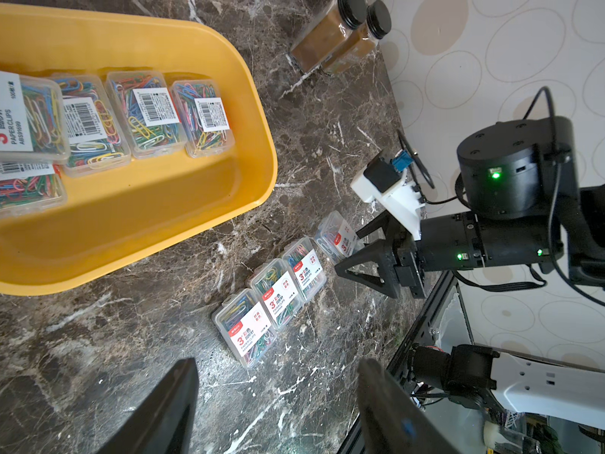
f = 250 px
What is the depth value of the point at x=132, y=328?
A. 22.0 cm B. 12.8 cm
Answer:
A
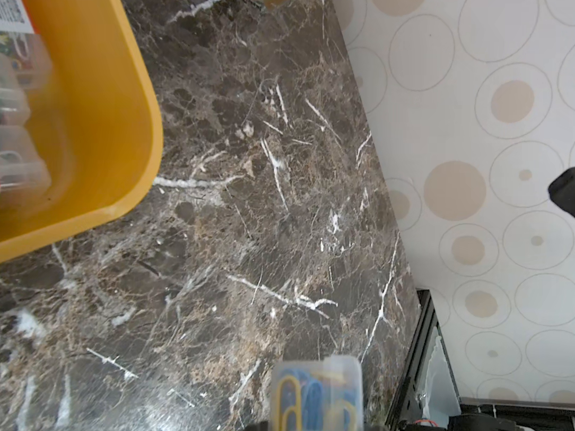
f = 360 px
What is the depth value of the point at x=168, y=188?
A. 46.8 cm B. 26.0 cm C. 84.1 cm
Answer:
B
